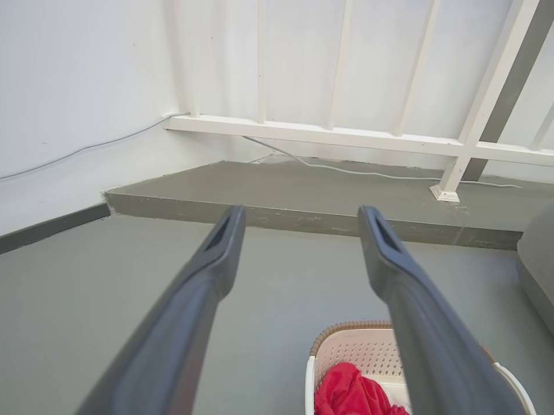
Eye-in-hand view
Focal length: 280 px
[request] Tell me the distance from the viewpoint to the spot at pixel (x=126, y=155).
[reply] 78.2 centimetres.
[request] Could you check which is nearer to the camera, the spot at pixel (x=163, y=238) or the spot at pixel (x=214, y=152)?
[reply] The spot at pixel (x=163, y=238), it seems.
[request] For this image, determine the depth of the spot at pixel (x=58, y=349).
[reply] 53.7 centimetres or so.
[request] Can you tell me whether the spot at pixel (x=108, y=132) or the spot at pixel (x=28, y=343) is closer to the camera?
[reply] It looks like the spot at pixel (x=28, y=343) is nearer.
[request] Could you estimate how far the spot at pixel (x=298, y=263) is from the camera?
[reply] It's about 72.3 centimetres away.
